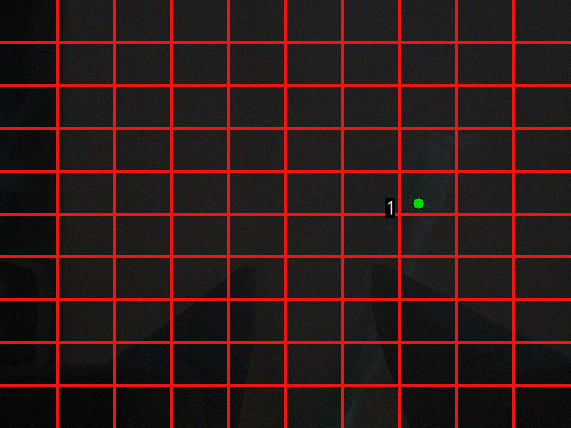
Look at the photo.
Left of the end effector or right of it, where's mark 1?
Mark 1? right.
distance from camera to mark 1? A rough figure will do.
The depth is 6 inches.
